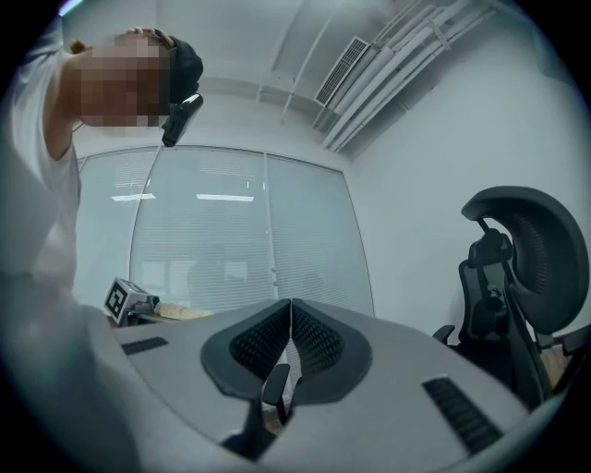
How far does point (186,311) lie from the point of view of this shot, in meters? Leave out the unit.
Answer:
0.192
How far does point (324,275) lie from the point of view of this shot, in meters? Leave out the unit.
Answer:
1.231
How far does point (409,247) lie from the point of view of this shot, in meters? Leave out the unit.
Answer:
1.165
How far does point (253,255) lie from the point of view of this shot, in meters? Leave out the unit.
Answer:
1.041
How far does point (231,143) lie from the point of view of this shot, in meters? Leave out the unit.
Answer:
1.256
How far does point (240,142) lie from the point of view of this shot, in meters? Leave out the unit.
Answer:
1.305
